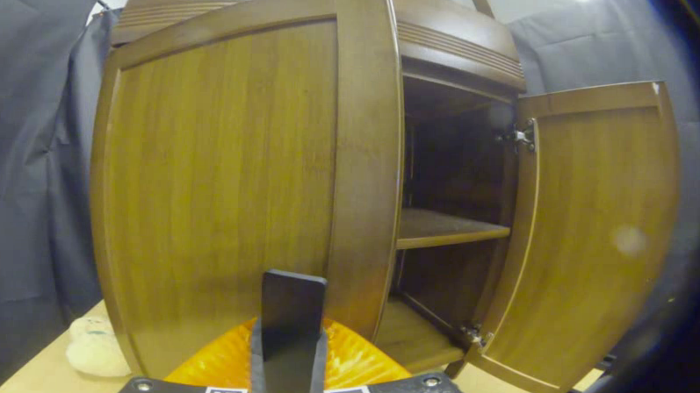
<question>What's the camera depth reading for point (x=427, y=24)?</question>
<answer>0.292 meters</answer>
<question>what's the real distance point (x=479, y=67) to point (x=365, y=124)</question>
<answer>0.299 meters</answer>
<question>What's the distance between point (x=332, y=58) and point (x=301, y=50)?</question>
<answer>0.020 meters</answer>
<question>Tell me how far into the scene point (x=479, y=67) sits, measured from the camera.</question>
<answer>0.330 meters</answer>
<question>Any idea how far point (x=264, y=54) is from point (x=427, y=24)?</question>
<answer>0.262 meters</answer>
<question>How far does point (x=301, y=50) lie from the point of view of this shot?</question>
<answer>0.147 meters</answer>
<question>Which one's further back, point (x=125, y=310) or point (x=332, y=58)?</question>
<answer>point (x=125, y=310)</answer>
